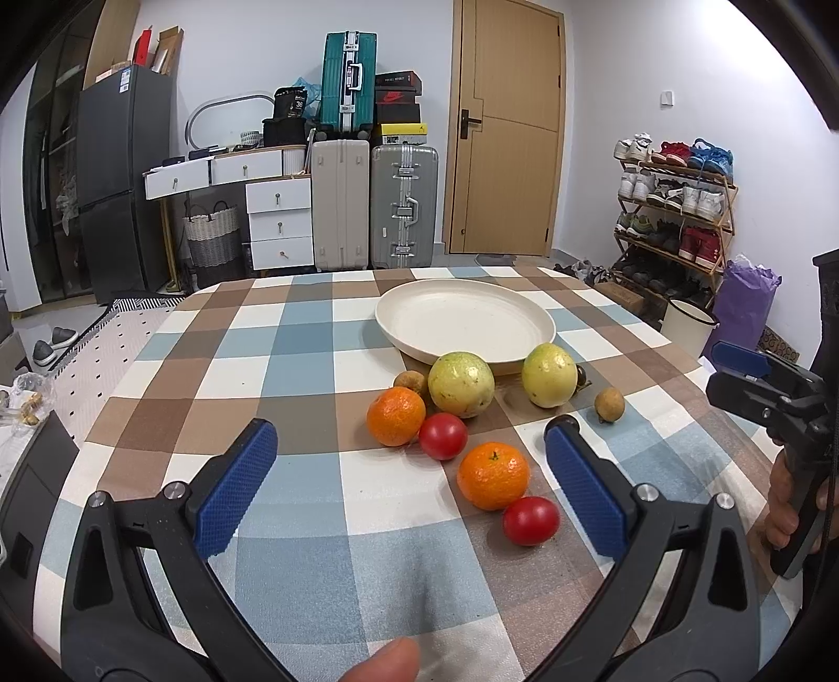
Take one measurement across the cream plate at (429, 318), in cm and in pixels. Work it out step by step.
Actual size ≈ 23.2 cm
Edges: (375, 311), (554, 336)
Size in pixels = √((554 − 375)² + (336 − 311)²) = 181 px
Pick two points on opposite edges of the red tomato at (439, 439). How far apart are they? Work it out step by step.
Actual size ≈ 3.7 cm
Edges: (429, 456), (456, 416)
Size in pixels = √((456 − 429)² + (456 − 416)²) = 48 px
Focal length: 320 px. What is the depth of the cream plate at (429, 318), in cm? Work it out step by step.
Depth = focal length × actual size / size in pixels = 320 × 23.2 / 181 = 41.0 cm
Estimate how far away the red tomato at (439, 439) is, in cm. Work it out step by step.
Depth = focal length × actual size / size in pixels = 320 × 3.7 / 48 = 24.7 cm
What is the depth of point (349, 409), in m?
0.29
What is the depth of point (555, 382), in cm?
27.2
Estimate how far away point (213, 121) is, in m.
1.61
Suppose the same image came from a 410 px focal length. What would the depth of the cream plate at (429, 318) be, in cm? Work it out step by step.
Depth = focal length × actual size / size in pixels = 410 × 23.2 / 181 = 52.6 cm
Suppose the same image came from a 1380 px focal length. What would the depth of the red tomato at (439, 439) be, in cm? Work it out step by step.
Depth = focal length × actual size / size in pixels = 1380 × 3.7 / 48 = 106.4 cm
